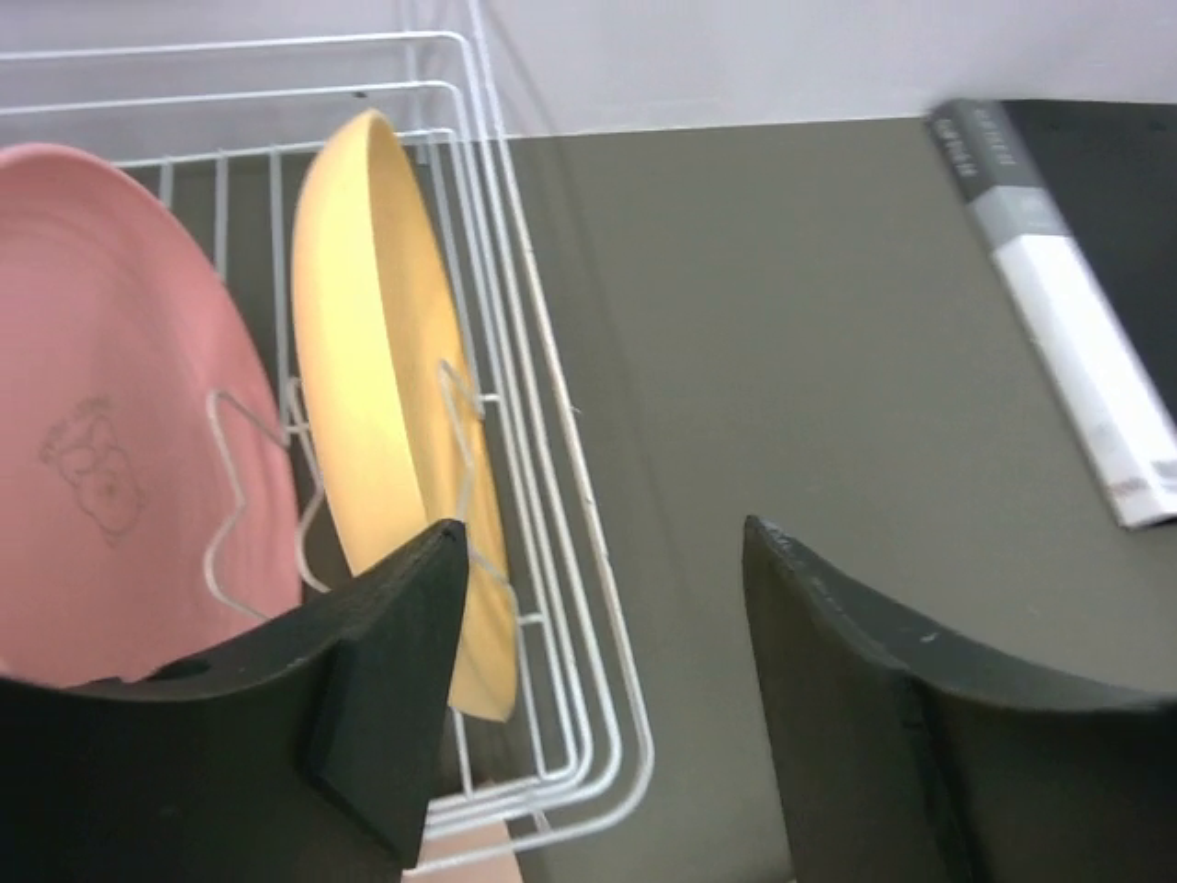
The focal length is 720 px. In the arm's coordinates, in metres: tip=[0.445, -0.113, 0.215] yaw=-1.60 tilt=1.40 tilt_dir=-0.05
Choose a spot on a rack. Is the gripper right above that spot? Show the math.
Rack: pixel (239, 102)
Spot straight below the gripper: (557, 702)
Offset right in the picture ~ -0.195 m
Offset up in the picture ~ 0.311 m
Picture right, in the arm's axes = (cos(yaw), sin(yaw)) = (cos(-1.60), sin(-1.60)) = (-0.029, -1.000)
Picture up, in the arm's axes = (-sin(yaw), cos(yaw)) = (1.000, -0.029)
Move = offset right * picture right + offset up * picture up = -0.195 * (-0.029, -1.000) + 0.311 * (1.000, -0.029) = (0.317, 0.186) m
Target = tip + move = (0.445, -0.113) + (0.317, 0.186) = (0.762, 0.073) m
Distance to move = sqrt(0.317**2 + 0.186**2) = 0.368 m
Lined up (within 0.02 m)? 0.368 >= 0.02, so no
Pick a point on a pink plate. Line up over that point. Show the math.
Pink plate: pixel (120, 322)
Spot straight below the gripper: (557, 702)
Offset right in the picture ~ -0.161 m
Offset up in the picture ~ 0.101 m
Picture right, in the arm's axes = (cos(yaw), sin(yaw)) = (cos(-1.60), sin(-1.60)) = (-0.029, -1.000)
Picture up, in the arm's axes = (-sin(yaw), cos(yaw)) = (1.000, -0.029)
Move = offset right * picture right + offset up * picture up = -0.161 * (-0.029, -1.000) + 0.101 * (1.000, -0.029) = (0.106, 0.158) m
Target = tip + move = (0.445, -0.113) + (0.106, 0.158) = (0.551, 0.045) m
Distance to move = sqrt(0.106**2 + 0.158**2) = 0.190 m
Lined up to begin with (within 0.02 m)? 0.190 >= 0.02, so no
